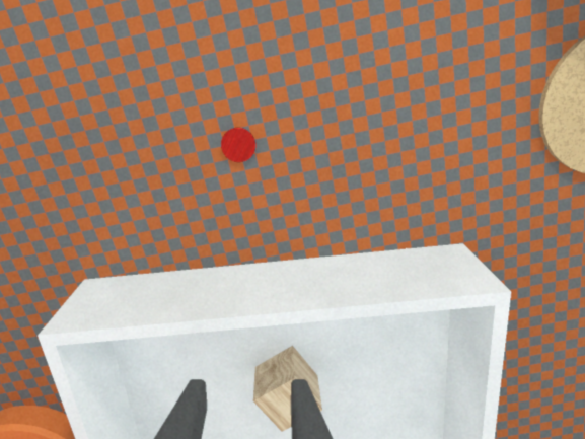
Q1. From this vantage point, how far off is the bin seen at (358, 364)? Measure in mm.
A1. That's 306mm.

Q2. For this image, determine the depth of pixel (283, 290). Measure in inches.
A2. I'd say 9.5in.

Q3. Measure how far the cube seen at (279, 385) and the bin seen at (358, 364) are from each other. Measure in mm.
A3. Roughly 66mm in a straight line.

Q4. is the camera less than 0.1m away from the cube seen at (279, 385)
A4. No.

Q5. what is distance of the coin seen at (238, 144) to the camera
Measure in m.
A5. The coin seen at (238, 144) sits about 0.246m away.

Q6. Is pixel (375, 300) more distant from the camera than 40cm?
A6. No.

